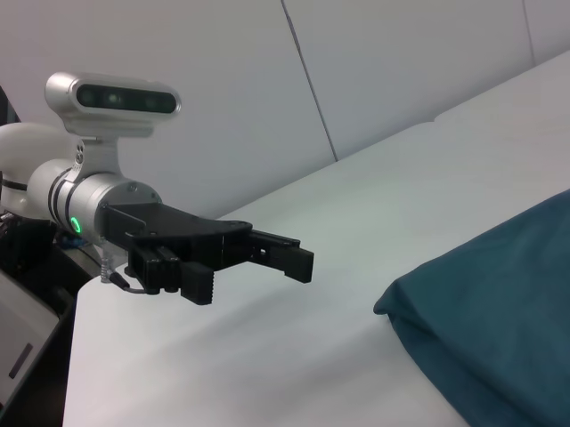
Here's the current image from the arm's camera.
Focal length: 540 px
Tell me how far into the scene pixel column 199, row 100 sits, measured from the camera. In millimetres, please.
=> About 781 mm
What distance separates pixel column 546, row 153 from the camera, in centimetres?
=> About 61.1 cm
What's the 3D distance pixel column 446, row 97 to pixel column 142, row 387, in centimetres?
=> About 65.8 cm
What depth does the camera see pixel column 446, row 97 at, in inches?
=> About 35.1 in
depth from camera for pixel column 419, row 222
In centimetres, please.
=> About 57.9 cm
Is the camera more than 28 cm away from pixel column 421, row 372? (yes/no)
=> Yes
